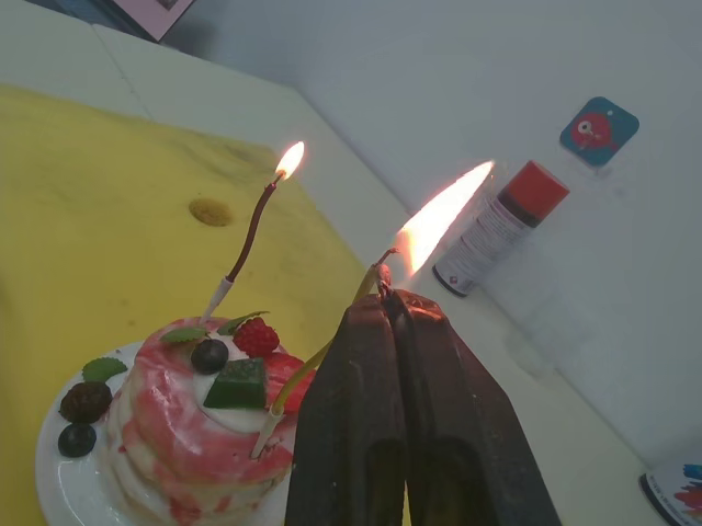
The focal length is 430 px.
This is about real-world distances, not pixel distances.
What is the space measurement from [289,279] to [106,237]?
14.4 centimetres

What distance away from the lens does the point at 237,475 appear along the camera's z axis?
0.545ft

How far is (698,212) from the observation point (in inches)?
19.33

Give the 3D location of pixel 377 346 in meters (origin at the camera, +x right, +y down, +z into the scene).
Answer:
(0.004, 0.014, 0.072)

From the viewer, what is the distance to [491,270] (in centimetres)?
55.6

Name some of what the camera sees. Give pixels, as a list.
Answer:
- match (384, 274)

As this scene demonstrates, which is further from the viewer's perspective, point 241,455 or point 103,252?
point 103,252

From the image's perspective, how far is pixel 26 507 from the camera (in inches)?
6.70

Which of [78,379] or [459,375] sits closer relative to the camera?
[459,375]

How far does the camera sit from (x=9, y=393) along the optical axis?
0.195 metres

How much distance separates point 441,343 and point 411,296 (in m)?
0.019

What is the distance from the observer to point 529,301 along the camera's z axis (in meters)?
0.607

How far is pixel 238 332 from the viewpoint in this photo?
0.188 m

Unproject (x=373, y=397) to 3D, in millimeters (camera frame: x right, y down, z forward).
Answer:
(3, 20, 63)

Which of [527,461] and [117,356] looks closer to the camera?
[527,461]

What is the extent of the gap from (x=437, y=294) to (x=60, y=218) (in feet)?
1.330

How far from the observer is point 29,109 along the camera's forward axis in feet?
1.139

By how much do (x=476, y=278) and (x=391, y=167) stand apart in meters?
0.283
